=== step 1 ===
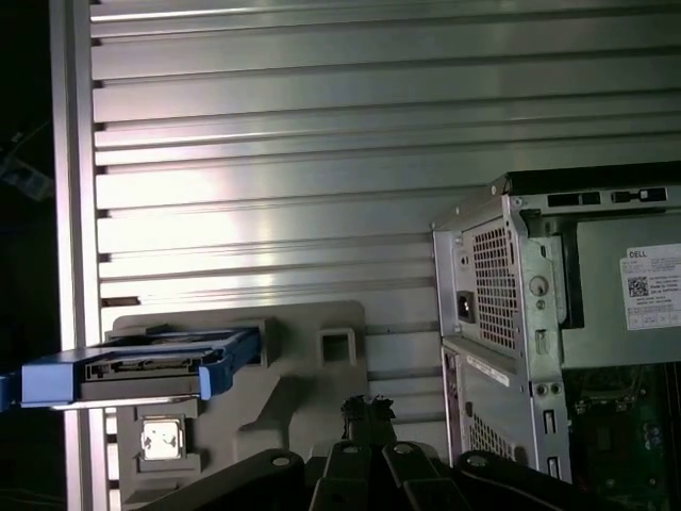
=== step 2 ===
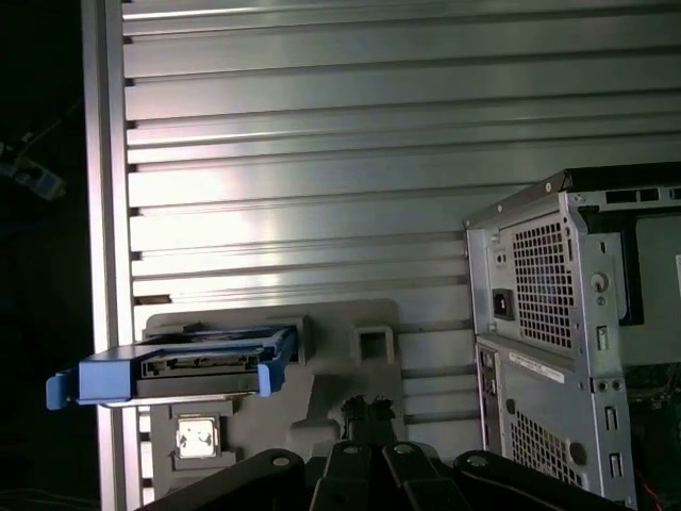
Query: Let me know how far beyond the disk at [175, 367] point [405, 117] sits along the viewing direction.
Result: 0.163 metres
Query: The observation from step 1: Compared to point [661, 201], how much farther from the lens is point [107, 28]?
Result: 0.173 metres
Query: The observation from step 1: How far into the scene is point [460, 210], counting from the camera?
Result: 0.285 metres
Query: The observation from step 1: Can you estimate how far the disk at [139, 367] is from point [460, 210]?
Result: 0.217 metres
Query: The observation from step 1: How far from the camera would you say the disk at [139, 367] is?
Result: 0.218 metres
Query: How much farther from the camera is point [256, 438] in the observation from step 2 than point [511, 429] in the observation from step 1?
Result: 0.134 metres
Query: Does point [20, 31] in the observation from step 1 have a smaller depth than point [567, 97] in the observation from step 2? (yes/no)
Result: No
